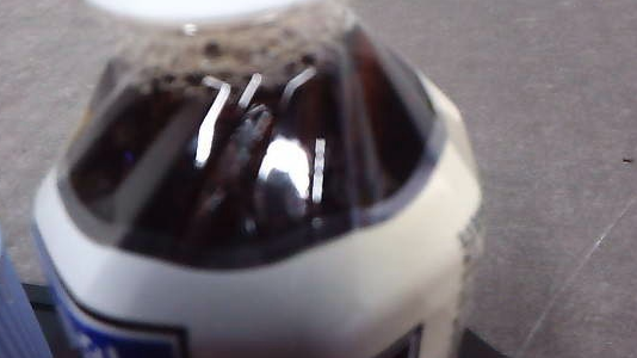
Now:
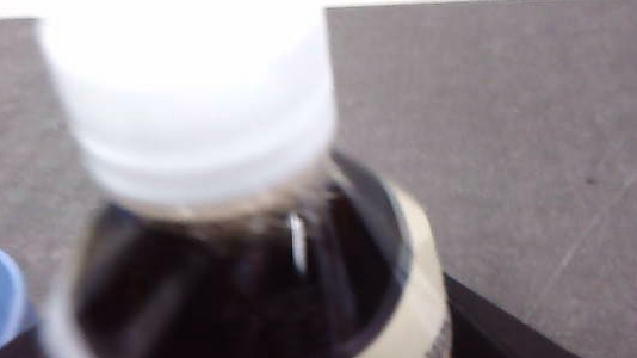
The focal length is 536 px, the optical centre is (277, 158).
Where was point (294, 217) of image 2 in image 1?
moved
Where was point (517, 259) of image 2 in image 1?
[544, 240]
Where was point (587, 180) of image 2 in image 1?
[624, 160]
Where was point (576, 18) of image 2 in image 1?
out of view
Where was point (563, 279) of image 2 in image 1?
[595, 263]
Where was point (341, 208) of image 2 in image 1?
moved
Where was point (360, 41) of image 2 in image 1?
[385, 13]
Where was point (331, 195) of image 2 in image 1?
moved
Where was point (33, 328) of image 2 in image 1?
on the gripper
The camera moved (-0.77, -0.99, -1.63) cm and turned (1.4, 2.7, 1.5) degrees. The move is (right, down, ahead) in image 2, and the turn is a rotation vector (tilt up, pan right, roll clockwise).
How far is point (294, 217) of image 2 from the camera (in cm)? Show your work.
In image 1: it moved, so can't triangulate
Depth by eye: about 6.7 cm
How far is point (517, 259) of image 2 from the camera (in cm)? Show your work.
In image 1: (544, 240)
Lens distortion: small
Corrected for the turn = (544, 240) rotated by (-1.4, -2.7, -1.5) degrees = (516, 245)
Shift in y = 245 - 259 = -14 px
Pixels from centre = 245 - 158 = 87 px
Depth = (focal length * move down - pixels from centre * move ahead) / shift = (536 * (-0.99) - 87 * (-1.63)) / (-14) = (-530.64 - (-141.81)) / (-14) = -388.83 / (-14) = 27.8 cm
